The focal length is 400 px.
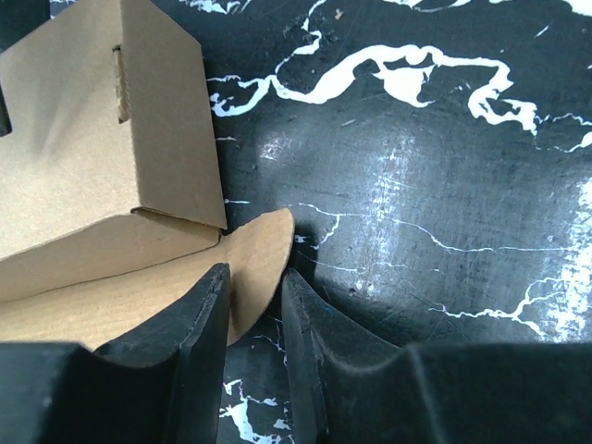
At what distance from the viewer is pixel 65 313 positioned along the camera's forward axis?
18.4cm

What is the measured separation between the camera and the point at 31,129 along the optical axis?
0.471ft

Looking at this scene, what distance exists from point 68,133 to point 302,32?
103 mm

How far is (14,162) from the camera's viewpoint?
0.474ft

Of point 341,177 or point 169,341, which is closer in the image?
point 169,341

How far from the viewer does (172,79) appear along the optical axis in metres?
0.155

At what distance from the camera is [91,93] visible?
0.440ft

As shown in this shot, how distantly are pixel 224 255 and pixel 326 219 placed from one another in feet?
0.142

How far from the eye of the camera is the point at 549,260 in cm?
12.6

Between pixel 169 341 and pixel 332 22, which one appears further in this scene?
pixel 332 22

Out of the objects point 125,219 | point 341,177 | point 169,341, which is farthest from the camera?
point 341,177

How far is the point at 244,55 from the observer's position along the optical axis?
0.179 metres

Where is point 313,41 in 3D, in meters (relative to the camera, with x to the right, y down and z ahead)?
(0.007, -0.075, 0.168)

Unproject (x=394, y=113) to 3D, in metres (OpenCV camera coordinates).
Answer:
(0.036, -0.040, 0.151)

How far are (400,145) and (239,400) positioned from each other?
0.372 ft

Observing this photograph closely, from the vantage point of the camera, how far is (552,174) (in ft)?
0.426

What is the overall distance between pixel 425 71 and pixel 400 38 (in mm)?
17

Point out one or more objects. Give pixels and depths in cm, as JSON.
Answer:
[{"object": "black marbled table", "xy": [450, 186], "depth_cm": 14.0}]
